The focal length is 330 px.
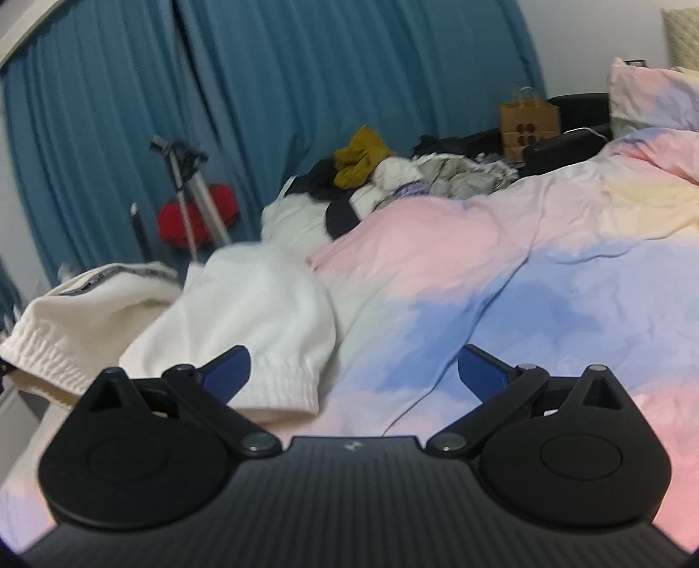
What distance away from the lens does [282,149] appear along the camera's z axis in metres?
1.409

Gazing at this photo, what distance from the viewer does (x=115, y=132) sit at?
127.1cm

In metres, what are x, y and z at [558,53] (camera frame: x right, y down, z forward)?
(1.031, -1.129, 1.127)

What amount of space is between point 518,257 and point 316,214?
809 mm

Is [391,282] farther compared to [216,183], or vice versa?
[216,183]

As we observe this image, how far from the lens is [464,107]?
135.1 cm

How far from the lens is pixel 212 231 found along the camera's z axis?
132.3 cm

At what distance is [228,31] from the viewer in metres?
1.145

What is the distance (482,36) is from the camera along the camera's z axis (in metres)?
1.191

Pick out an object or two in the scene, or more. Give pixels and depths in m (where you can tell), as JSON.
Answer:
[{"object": "lifted cuff", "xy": [48, 345]}, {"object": "tripod", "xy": [192, 188], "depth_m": 1.242}, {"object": "sweatpants", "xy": [245, 315]}, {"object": "brown paper bag", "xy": [529, 118], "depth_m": 1.141}]

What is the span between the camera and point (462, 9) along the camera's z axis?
1129mm

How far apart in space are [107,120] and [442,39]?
70.23 inches

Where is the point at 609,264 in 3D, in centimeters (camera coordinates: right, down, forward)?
(30.2, -1.2, 30.3)

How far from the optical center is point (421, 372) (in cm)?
28.2

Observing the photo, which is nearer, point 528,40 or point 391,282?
point 391,282

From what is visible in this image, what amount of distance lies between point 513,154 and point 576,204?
96.5 cm

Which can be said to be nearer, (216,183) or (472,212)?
(472,212)

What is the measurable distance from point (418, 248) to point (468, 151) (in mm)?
1099
